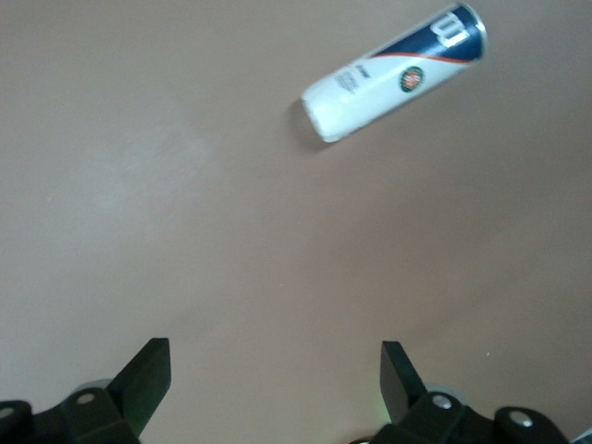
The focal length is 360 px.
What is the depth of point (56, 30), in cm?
43.6
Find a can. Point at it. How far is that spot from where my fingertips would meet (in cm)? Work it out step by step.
Where the fingertips would meet: pixel (276, 361), depth: about 16.4 cm
Can: pixel (408, 67), depth: about 40.8 cm
Forward = object depth - fingertip depth = 40.8 - 16.4 = 24.4 cm
Right of the fingertips: about 13.6 cm
Down from the fingertips: about -24.4 cm
Distance = sqrt(forward^2 + right^2 + down^2) = sqrt(24.4^2 + 13.6^2 + (-24.4)^2) = 37.1 cm
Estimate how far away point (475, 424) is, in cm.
10.2
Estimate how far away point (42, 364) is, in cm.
56.6
